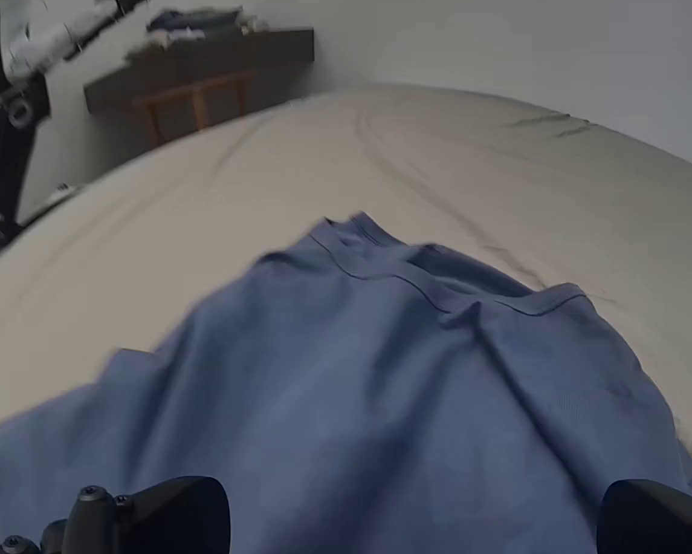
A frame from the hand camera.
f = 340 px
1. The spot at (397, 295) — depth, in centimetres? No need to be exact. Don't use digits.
Twenty centimetres
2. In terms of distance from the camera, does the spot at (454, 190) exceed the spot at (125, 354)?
Yep
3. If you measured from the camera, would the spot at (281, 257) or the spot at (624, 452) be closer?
The spot at (624, 452)
